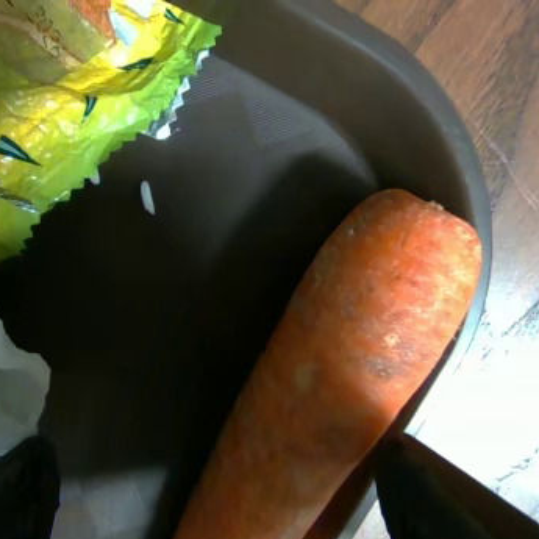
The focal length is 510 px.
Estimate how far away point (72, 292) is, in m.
0.108
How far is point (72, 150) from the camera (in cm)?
7.5
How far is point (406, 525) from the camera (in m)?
0.084
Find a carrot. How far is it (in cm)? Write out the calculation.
Position in the image: (380, 302)
Endpoints: (261, 357), (382, 431)
Apparent size = sqrt((382 - 261)**2 + (431 - 357)**2) = 142 px
True size ~ 2.5 cm
Distance from the camera = focal length * true size / apparent size = 510 * 2.5 / 142 = 9.0 cm
